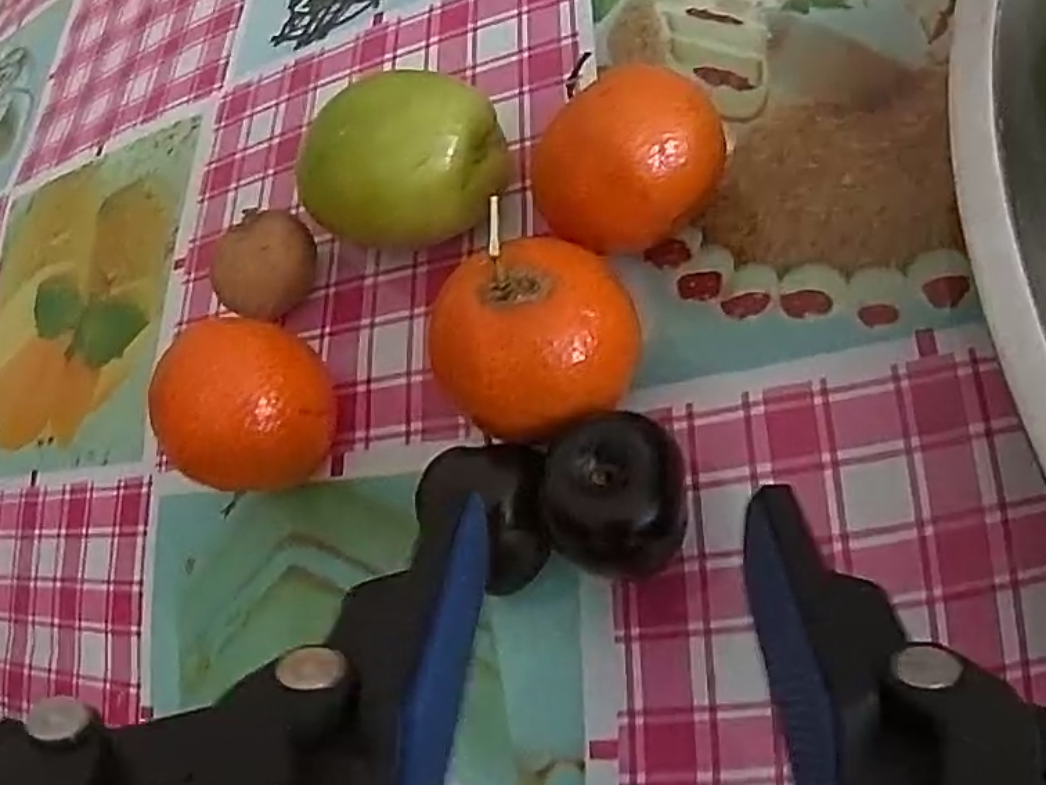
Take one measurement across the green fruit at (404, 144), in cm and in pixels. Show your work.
Physical span ≈ 3.8 cm
Edge pixels: (404, 68), (404, 251)
Span in the image = 251 - 68 = 183 px
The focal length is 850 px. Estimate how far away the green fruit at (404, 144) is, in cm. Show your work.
Distance = focal length * physical span / span in the image = 850 * 3.8 / 183 = 17.7 cm
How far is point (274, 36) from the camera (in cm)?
25.0
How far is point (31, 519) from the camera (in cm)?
20.5
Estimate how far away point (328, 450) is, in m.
0.18
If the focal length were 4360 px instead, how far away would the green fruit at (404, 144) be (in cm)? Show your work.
Distance = focal length * physical span / span in the image = 4360 * 3.8 / 183 = 90.5 cm
